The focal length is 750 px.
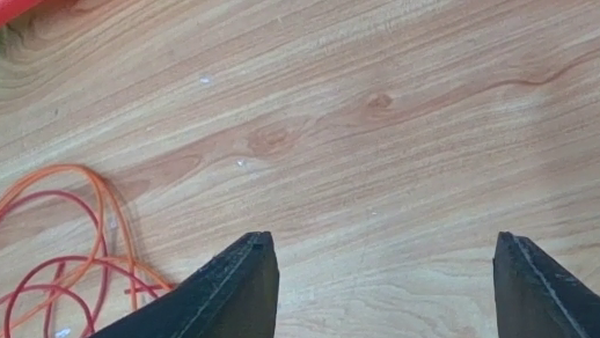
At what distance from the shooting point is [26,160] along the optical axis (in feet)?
1.199

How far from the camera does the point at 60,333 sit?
13.42 inches

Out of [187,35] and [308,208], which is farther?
[187,35]

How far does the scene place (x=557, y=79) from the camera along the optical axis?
24.3cm

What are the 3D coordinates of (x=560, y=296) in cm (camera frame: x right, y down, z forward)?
(3.7, 1.8, 10.3)

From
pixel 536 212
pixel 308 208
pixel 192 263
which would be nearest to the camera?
pixel 536 212

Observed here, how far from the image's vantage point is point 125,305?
324 mm

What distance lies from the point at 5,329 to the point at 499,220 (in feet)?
0.777

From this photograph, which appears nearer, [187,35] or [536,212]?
[536,212]

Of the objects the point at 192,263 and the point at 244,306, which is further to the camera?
the point at 192,263

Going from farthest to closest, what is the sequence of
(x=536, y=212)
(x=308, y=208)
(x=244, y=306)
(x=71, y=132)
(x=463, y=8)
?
1. (x=71, y=132)
2. (x=308, y=208)
3. (x=463, y=8)
4. (x=536, y=212)
5. (x=244, y=306)

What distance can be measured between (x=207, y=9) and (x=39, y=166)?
0.111 m

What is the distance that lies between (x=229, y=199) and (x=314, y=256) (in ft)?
0.148

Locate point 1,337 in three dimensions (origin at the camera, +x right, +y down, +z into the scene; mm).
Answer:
(-135, 77, 359)

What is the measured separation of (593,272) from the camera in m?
0.229

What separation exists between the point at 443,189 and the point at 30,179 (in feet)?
0.662

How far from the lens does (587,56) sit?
0.784 feet

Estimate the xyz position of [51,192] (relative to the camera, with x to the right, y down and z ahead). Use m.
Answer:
(-0.109, 0.011, 0.346)

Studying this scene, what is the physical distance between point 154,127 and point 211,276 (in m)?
0.215

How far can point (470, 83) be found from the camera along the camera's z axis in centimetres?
25.9

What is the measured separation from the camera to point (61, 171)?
0.353 metres

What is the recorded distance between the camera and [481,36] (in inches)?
10.18

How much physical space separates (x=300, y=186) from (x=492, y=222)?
7.7cm
